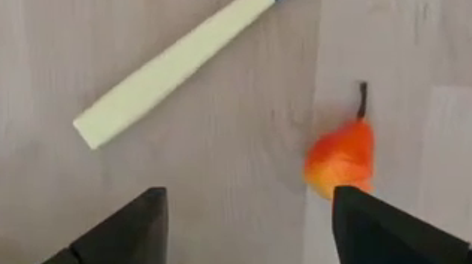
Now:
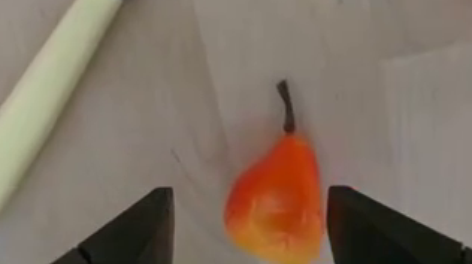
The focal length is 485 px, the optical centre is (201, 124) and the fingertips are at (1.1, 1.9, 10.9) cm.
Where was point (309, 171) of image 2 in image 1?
[369, 146]
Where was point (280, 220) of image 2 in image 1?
[347, 171]
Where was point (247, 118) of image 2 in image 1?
[332, 101]
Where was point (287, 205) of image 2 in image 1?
[354, 163]
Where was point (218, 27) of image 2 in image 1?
[332, 36]
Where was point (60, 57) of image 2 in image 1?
[215, 30]
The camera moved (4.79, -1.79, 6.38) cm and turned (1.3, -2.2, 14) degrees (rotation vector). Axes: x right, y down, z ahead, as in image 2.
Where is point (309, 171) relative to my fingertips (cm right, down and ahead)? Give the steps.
Match in image 1: (369, 146)
Lens distortion: small
Corrected for the turn = (369, 146) rotated by (-1.3, 2.2, -14) degrees = (392, 113)
Parallax in x = 392 − 309 = 83 px
Pixels from centre = 392 − 201 = 191 px
Depth = (focal length × move right − pixels from centre × move ahead) / parallax = (485 × 4.79 − 191 × 6.38) / 83 = (2323.15 − 1218.58) / 83 = 1104.57 / 83 = 13.3 cm
Right of the camera = (x − centre x) × depth / focal length = (309 − 201) × 13.3 / 485 = 3.0 cm
Down from the camera = (y − centre y) × depth / focal length = (171 − 124) × 13.3 / 485 = 1.3 cm
From the fingertips = (right, down, depth) − fingertips = (3.0, 1.3, 13.3) − (1.1, 1.9, 10.9) = (1.9, -0.6, 2.4) cm
Between the fingers? no
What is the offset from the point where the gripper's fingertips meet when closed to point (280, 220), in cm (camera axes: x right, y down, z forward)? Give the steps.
Match in image 1: (347, 171)
Lens distortion: small
Corrected for the turn = (347, 171) rotated by (-1.3, 2.2, -14) degrees = (376, 143)
Parallax in x = 376 − 280 = 96 px
Pixels from centre = 376 − 201 = 175 px
Depth = (focal length × move right − pixels from centre × move ahead) / parallax = (485 × 4.79 − 175 × 6.38) / 96 = (2323.15 − 1116.5) / 96 = 1206.65 / 96 = 12.6 cm
Right of the camera = (x − centre x) × depth / focal length = (280 − 201) × 12.6 / 485 = 2.1 cm
Down from the camera = (y − centre y) × depth / focal length = (220 − 124) × 12.6 / 485 = 2.5 cm
From the fingertips = (right, down, depth) − fingertips = (2.1, 2.5, 12.6) − (1.1, 1.9, 10.9) = (1.0, 0.6, 1.7) cm
Between the fingers? maybe
